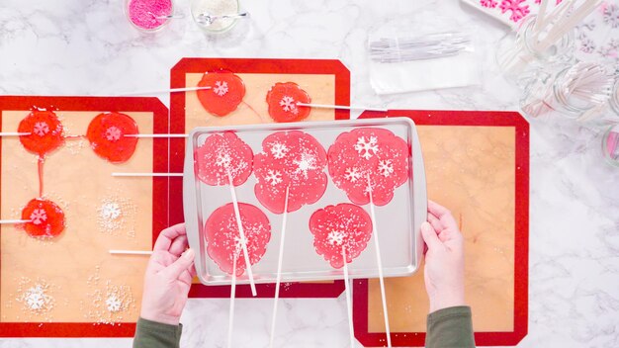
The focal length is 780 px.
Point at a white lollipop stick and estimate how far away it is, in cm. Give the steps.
Pixel: (241, 234)
Edges: (228, 170), (254, 295)
Size in the image = √((254 − 228)² + (295 − 170)²) = 128 px
Actual size ≈ 18.6 cm
Depth = focal length × actual size ÷ size in the image = 780 × 18.6 ÷ 128 = 113.3 cm
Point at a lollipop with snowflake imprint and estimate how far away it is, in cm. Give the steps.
Pixel: (227, 171)
Edges: (216, 133), (255, 294)
Size in the image = √((255 − 216)² + (294 − 133)²) = 166 px
Actual size ≈ 24.6 cm
Depth = focal length × actual size ÷ size in the image = 780 × 24.6 ÷ 166 = 115.6 cm
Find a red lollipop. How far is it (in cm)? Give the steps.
Pixel: (290, 171)
Edges: (277, 213), (302, 131)
Size in the image = √((302 − 277)² + (213 − 131)²) = 86 px
Actual size ≈ 12.7 cm
Depth = focal length × actual size ÷ size in the image = 780 × 12.7 ÷ 86 = 115.2 cm
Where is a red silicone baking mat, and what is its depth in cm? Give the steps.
Pixel: (247, 114)
Edges: (239, 296), (255, 58)
Size in the image = √((255 − 239)² + (296 − 58)²) = 239 px
Actual size ≈ 37.3 cm
Depth = focal length × actual size ÷ size in the image = 780 × 37.3 ÷ 239 = 121.7 cm
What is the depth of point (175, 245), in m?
1.168
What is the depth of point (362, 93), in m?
1.223
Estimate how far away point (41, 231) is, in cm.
121.2
